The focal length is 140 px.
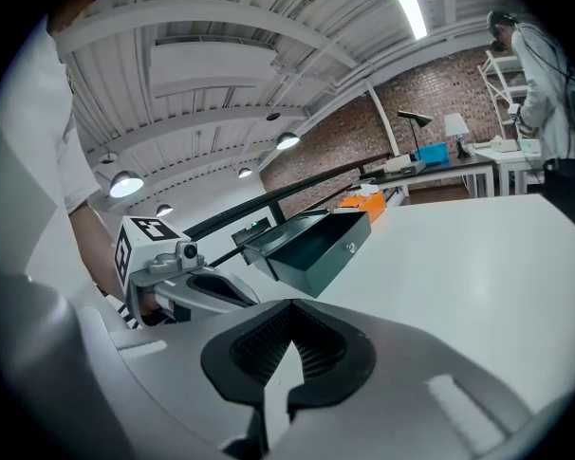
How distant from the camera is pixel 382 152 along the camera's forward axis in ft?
7.369

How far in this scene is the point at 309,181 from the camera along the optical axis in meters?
1.073

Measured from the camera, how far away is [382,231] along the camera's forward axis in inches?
11.61

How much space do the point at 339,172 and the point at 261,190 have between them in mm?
4251

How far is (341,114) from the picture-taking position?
8.145 ft

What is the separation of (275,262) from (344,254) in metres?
0.128

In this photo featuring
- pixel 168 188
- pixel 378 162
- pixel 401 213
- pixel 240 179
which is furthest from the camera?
pixel 240 179

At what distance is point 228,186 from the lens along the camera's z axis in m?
4.634

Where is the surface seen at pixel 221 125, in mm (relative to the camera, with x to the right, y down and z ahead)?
(-1322, -2081, 2359)

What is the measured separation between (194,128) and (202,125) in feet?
0.471

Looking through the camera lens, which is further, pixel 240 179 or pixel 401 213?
pixel 240 179

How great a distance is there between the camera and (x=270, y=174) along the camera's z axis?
201.70 inches

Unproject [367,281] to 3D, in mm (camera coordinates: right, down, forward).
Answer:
(122, 78, 194)

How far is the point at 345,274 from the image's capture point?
0.230 meters

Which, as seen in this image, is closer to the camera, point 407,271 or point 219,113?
point 407,271

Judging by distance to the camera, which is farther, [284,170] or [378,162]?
[284,170]

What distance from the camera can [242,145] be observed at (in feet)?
11.920

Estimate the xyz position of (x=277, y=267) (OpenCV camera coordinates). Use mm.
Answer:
(-19, 73, 269)

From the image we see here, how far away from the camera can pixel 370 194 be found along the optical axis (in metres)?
0.365

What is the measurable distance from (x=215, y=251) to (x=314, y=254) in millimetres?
4759

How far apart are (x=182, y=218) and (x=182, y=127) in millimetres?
3071

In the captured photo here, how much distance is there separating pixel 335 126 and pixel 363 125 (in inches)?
26.72

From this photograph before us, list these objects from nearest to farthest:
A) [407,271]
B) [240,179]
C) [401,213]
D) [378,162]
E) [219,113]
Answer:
[407,271] < [401,213] < [219,113] < [378,162] < [240,179]
